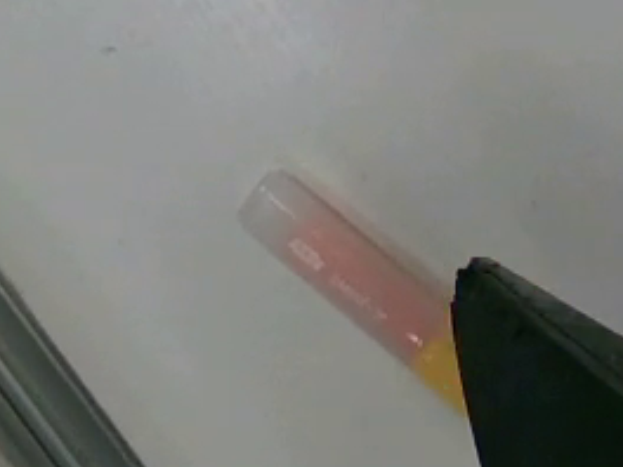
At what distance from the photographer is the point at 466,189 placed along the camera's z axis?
0.28 meters

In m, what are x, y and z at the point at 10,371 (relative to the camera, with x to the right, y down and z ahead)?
(-0.130, 0.060, 0.396)

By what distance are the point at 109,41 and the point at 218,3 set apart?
0.05m

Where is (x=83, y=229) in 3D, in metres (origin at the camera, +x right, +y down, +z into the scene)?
(-0.087, -0.002, 0.349)

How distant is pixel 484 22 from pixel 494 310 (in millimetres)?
153

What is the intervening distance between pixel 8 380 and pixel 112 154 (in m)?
0.13

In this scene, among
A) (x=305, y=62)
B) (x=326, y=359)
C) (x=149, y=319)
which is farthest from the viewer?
(x=149, y=319)

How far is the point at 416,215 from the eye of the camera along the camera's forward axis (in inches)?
11.56

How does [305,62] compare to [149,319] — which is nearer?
[305,62]

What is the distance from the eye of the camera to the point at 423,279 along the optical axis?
301mm

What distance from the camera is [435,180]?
0.29m

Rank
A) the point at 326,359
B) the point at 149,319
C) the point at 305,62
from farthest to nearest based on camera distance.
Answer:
the point at 149,319 > the point at 326,359 > the point at 305,62

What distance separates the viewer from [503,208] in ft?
0.93

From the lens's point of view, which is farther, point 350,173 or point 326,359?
point 326,359

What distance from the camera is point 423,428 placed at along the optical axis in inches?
12.62

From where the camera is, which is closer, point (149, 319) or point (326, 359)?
point (326, 359)

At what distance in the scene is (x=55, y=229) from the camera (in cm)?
35.4

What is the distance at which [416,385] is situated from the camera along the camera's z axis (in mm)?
316

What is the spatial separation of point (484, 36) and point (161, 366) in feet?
0.58

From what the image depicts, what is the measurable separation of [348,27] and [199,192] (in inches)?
3.19

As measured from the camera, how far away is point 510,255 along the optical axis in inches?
11.29

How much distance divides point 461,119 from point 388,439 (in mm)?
117

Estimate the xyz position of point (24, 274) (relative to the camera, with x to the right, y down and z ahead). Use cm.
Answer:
(-11.7, 1.7, 37.0)
